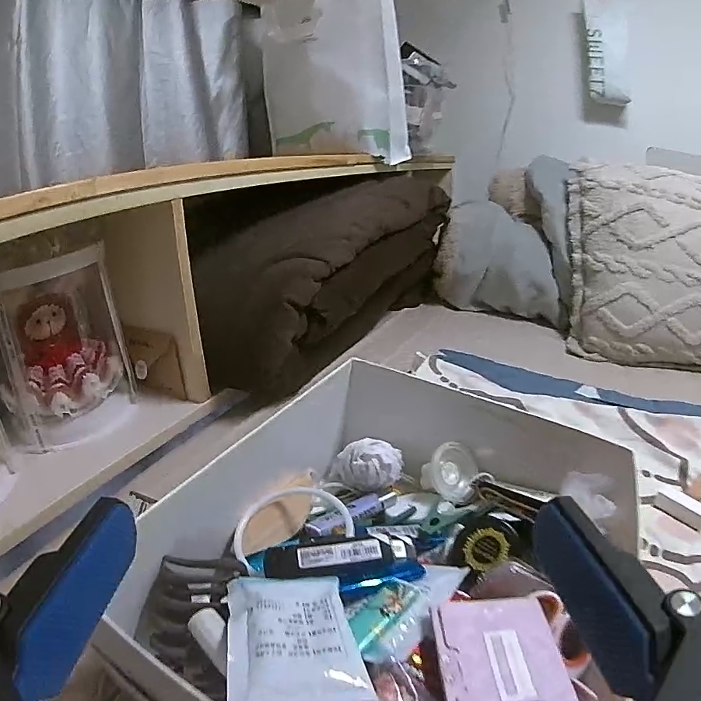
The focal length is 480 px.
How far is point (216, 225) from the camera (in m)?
0.72
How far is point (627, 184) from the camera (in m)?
0.71
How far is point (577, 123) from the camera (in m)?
1.04
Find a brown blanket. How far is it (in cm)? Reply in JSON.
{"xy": [299, 285], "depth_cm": 57.5}
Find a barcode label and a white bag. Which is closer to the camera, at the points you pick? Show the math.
Barcode label: pixel (351, 552), depth: about 27.5 cm
White bag: pixel (334, 85), depth: about 78.3 cm
Depths: 27.5 < 78.3
Closer to the camera: barcode label
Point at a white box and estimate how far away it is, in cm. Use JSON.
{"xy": [359, 401], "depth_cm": 43.1}
